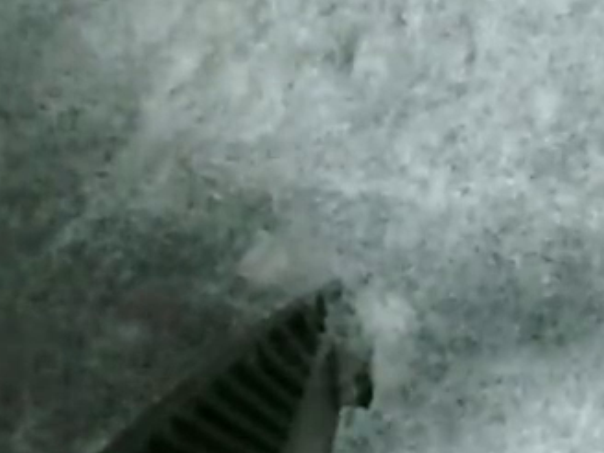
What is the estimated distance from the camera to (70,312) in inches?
5.74

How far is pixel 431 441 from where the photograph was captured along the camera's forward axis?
0.137 metres

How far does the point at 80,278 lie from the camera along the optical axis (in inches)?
5.74

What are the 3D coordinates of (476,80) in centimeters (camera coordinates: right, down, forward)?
(2.9, -2.5, 13.8)

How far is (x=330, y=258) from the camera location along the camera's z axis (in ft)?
0.460

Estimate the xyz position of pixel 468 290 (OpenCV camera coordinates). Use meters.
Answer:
(0.027, 0.011, 0.137)

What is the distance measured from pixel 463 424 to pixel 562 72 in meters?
0.061

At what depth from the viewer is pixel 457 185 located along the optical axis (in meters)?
0.138

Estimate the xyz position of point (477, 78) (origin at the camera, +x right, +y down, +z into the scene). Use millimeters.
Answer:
(30, -25, 137)

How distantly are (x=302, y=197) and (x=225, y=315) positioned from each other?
23mm

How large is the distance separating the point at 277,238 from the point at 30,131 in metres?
0.046

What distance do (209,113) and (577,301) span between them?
7.0cm

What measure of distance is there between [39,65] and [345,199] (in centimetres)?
5.7

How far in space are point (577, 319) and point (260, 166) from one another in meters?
0.059

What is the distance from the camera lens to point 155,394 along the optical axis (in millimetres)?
144

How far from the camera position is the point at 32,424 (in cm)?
14.5

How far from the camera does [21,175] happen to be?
0.486ft

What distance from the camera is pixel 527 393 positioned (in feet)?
0.442
